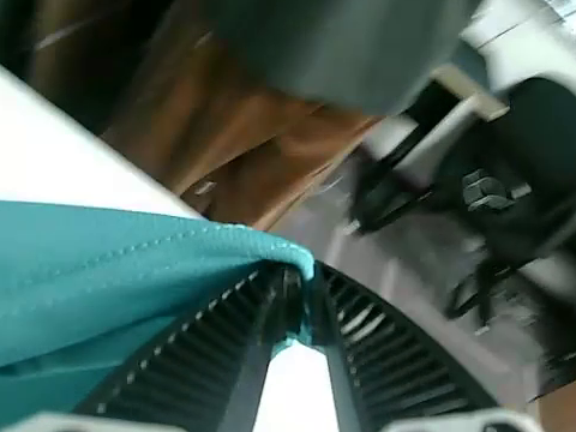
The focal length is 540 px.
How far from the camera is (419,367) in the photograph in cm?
9.4

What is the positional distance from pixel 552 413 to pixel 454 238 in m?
0.781

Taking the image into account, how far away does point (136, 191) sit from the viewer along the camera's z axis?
0.545 metres

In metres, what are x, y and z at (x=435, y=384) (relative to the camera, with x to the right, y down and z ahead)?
(0.024, 0.028, 0.090)

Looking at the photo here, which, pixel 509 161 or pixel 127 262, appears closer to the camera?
pixel 127 262

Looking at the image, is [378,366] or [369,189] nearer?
[378,366]

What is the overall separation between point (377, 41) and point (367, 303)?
601 millimetres

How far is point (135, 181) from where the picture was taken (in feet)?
1.810

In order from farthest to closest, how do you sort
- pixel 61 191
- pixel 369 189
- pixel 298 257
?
pixel 369 189
pixel 61 191
pixel 298 257

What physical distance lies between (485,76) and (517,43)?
0.460 m

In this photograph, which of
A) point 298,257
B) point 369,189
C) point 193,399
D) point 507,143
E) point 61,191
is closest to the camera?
point 193,399

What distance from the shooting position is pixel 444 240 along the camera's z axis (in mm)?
2274

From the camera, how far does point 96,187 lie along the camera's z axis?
0.523 meters

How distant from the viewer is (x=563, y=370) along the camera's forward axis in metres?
2.065

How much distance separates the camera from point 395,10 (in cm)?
62.7

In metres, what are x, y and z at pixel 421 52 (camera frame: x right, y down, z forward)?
(0.172, -0.211, 0.677)

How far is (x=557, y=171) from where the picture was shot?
5.404 feet

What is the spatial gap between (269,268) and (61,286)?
50mm

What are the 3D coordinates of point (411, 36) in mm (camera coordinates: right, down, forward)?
(153, -224, 657)

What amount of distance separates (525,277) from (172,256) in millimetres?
2254

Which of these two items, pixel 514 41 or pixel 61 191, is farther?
pixel 514 41

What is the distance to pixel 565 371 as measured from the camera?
203.8cm

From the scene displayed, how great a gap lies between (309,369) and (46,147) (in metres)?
0.321
